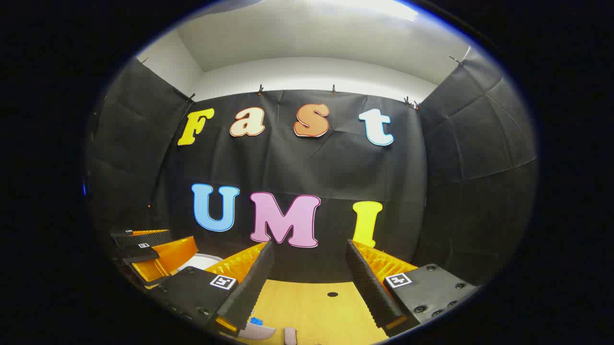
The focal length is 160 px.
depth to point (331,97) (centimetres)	73.8
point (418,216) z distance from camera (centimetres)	62.7
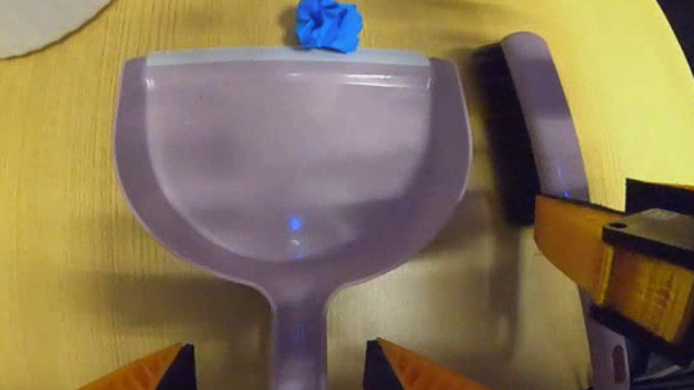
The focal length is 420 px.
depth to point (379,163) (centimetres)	20.0
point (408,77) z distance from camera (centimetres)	20.6
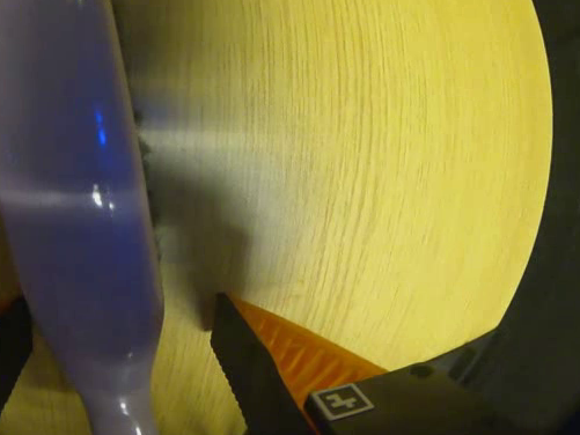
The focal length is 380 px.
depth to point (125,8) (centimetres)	10.5
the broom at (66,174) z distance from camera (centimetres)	7.1
